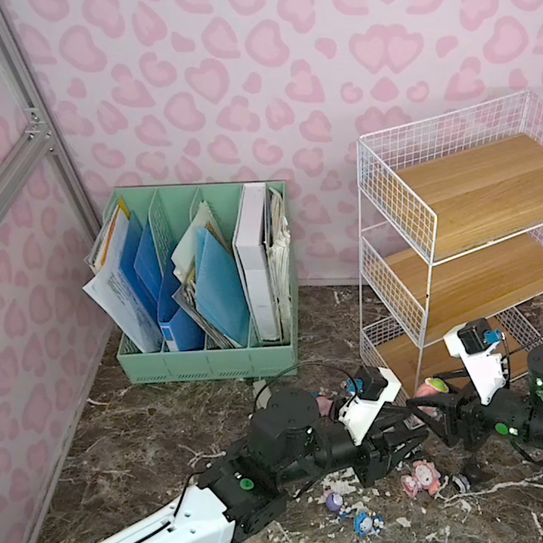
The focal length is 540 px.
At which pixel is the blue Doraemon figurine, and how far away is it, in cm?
(365, 524), 85.9 cm
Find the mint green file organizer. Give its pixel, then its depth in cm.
(222, 362), 103.1 cm
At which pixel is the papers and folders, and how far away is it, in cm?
(213, 291), 95.7 cm
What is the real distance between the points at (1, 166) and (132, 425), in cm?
48.6
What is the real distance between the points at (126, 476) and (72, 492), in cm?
9.2
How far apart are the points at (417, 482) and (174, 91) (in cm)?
78.7
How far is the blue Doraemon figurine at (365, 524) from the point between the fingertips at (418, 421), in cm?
24.7
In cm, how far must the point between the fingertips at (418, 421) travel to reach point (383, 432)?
8.2
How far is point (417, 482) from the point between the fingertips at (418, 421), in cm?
22.8
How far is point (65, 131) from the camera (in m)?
0.986
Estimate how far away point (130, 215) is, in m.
1.053
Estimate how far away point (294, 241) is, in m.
1.192
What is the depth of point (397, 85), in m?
0.941
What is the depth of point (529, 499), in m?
0.910
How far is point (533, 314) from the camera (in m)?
1.179
